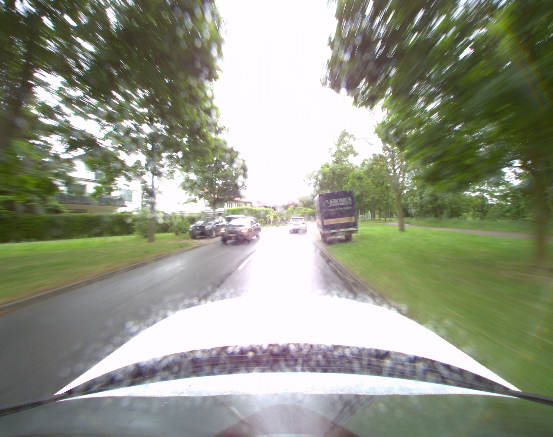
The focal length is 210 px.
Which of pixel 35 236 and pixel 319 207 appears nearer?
pixel 319 207

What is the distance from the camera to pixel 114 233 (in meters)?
18.4

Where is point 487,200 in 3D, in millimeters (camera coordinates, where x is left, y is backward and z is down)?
(-34062, -34007, -2780)

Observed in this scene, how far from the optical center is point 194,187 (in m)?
21.2

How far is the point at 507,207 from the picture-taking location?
31123 millimetres

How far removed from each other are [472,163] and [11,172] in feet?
54.4

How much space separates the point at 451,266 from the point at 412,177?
282cm

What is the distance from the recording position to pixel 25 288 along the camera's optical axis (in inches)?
168

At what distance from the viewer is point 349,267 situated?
19.7 feet

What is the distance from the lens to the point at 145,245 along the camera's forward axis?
35.1ft

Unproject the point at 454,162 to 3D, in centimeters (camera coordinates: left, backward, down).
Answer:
(-497, -591, -153)

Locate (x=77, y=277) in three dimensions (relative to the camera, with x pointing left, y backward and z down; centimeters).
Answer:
(497, -506, 145)

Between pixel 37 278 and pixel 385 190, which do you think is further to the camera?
pixel 385 190

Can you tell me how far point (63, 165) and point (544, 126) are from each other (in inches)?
576

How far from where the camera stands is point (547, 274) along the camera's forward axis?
393 centimetres

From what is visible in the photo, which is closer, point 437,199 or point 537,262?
point 537,262

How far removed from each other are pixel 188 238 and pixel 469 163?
52.2ft

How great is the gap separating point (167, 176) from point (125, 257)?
9.54 m

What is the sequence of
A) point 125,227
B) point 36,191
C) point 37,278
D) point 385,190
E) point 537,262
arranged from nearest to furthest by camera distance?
point 537,262 → point 37,278 → point 36,191 → point 385,190 → point 125,227

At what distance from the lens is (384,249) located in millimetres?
7959

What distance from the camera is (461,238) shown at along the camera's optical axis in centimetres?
924

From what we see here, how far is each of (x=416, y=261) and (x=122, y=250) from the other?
1110cm

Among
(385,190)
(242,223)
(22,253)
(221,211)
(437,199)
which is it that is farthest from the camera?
(221,211)
